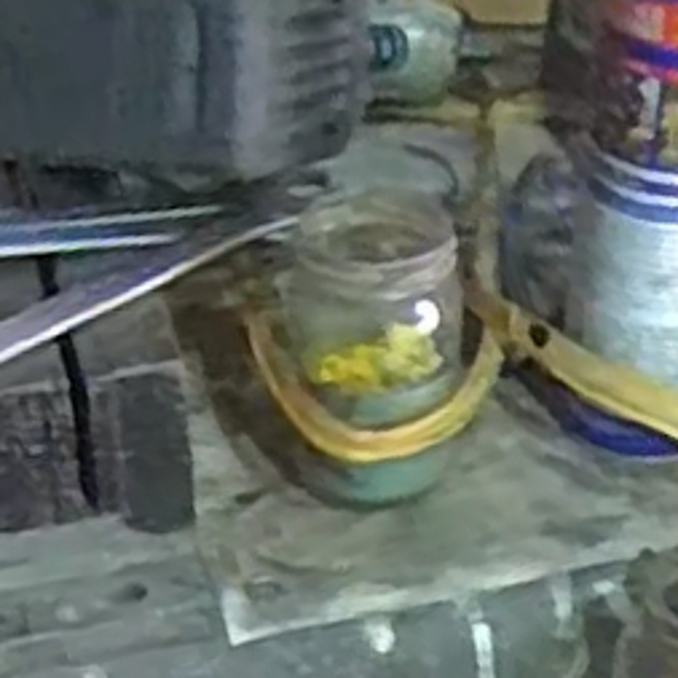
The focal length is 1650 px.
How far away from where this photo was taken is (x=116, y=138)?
0.567 m

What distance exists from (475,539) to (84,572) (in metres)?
0.141

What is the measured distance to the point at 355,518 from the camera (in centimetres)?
60.9

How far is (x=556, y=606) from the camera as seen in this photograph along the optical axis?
0.583 meters

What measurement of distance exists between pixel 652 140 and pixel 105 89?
0.605 ft

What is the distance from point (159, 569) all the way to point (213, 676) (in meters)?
0.040

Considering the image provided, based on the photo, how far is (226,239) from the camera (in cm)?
58.6

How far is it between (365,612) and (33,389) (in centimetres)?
14.0

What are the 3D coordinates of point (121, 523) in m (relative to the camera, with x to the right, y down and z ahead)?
(-0.073, 0.062, 0.557)

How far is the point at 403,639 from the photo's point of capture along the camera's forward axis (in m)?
0.570

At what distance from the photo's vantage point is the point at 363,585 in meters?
0.578

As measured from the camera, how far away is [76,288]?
552mm

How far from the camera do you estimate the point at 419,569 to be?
0.584 metres

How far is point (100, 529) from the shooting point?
0.555 meters

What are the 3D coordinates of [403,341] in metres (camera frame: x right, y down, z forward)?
(0.023, 0.001, 0.596)

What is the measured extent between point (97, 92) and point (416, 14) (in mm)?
292

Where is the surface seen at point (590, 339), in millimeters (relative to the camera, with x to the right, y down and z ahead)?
(92, 0, 604)
